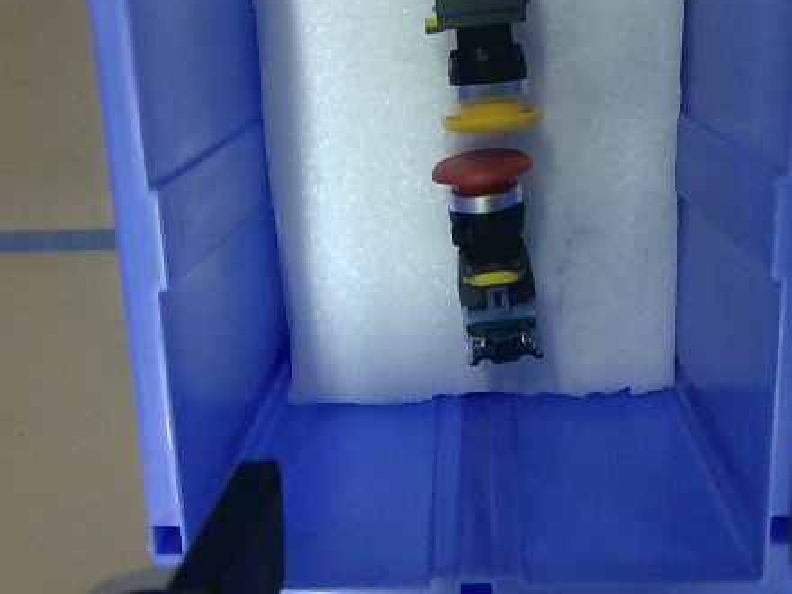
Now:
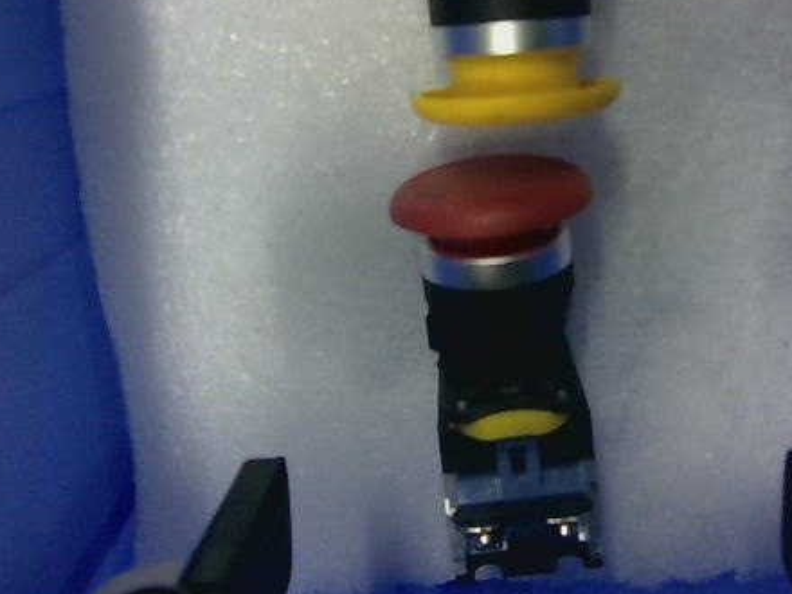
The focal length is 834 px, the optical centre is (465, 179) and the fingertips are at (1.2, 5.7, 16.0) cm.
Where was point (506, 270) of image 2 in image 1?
[490, 203]
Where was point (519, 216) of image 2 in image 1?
[495, 175]
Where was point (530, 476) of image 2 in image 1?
[504, 308]
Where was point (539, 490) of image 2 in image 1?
[509, 315]
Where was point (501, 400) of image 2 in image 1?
[488, 267]
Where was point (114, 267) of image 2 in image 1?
[285, 211]
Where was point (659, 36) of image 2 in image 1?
[568, 85]
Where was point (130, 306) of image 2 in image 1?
[293, 234]
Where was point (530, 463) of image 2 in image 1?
[504, 301]
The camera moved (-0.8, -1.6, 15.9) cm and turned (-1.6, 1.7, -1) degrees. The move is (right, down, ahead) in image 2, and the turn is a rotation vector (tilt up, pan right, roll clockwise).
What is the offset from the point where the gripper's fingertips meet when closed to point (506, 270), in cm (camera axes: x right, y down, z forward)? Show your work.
Match in image 1: (490, 203)
Lens distortion: small
Corrected for the turn = (490, 203) rotated by (1.6, -1.7, 1) degrees = (465, 180)
Parallax in y = 180 - 270 = -90 px
Pixels from centre = 180 - 179 = 1 px
Depth = (focal length * move down - pixels from centre * move ahead) / parallax = (834 * (-1.6) - 1 * 15.9) / (-90) = (-1334.4 - 15.9) / (-90) = -1350.3 / (-90) = 15.0 cm
Right of the camera = (x - centre x) * depth / focal length = (506 - 465) * 15.0 / 834 = 0.7 cm
Down from the camera = (y - centre y) * depth / focal length = (270 - 179) * 15.0 / 834 = 1.6 cm
From the fingertips = (right, down, depth) - fingertips = (0.7, 1.6, 15.0) - (1.2, 5.7, 16.0) = (-0.5, -4.1, -1.0) cm
Would closing now pinch that exact spot? no
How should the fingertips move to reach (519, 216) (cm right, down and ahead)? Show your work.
Match in image 1: (495, 175)
Lens distortion: small
Corrected for the turn = (495, 175) rotated by (1.6, -1.7, 1) degrees = (471, 152)
Parallax in y = 152 - 216 = -64 px
Pixels from centre = 152 - 179 = -27 px
Depth = (focal length * move down - pixels from centre * move ahead) / parallax = (834 * (-1.6) - (-27) * 15.9) / (-64) = (-1334.4 - (-429.3)) / (-64) = -905.1 / (-64) = 14.1 cm
Right of the camera = (x - centre x) * depth / focal length = (519 - 465) * 14.1 / 834 = 0.9 cm
Down from the camera = (y - centre y) * depth / focal length = (216 - 179) * 14.1 / 834 = 0.6 cm
From the fingertips = (right, down, depth) - fingertips = (0.9, 0.6, 14.1) - (1.2, 5.7, 16.0) = (-0.3, -5.1, -1.9) cm
Would closing now pinch that exact spot? no
